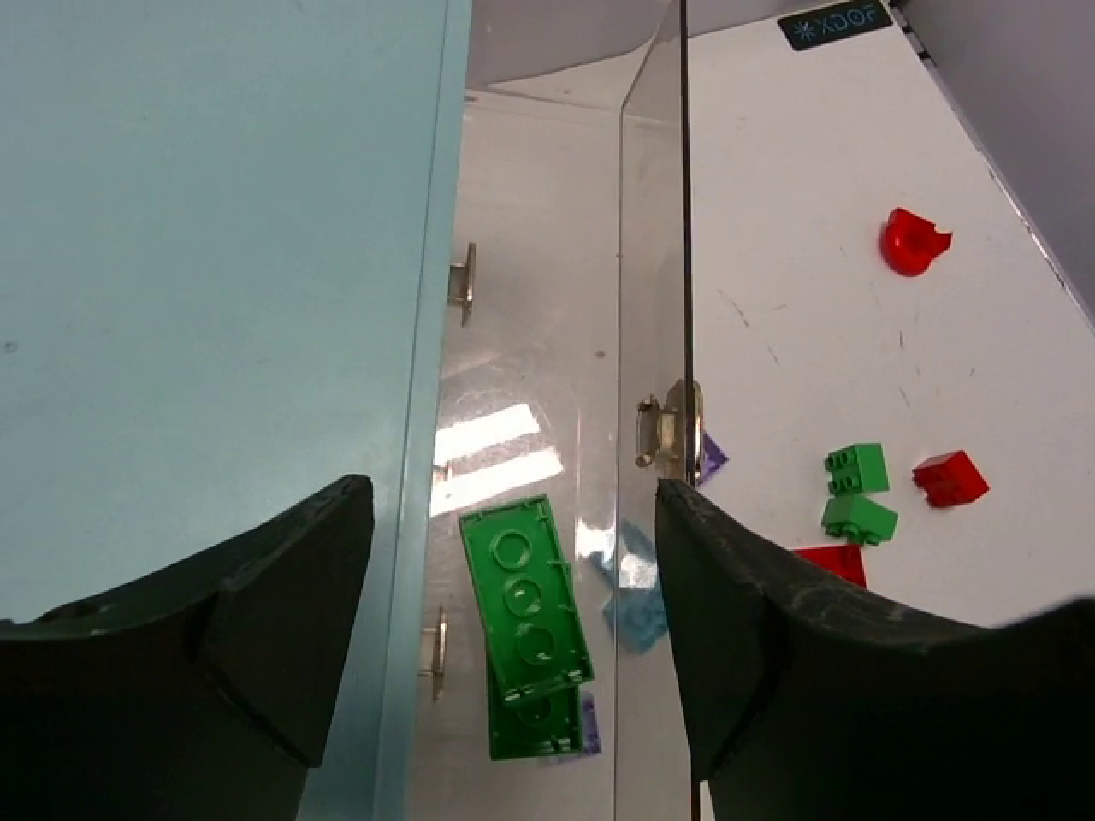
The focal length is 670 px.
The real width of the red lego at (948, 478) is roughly 3 cm.
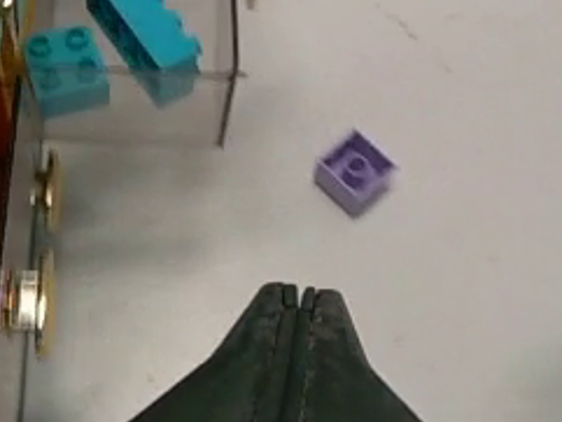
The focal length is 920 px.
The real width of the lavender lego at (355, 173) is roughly 4 cm.
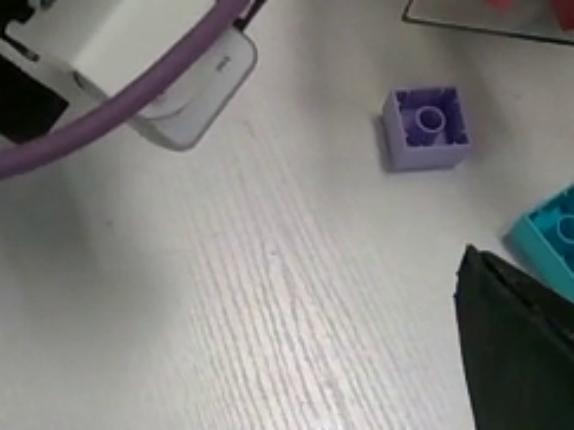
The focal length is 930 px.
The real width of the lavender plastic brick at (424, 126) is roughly 4 cm.
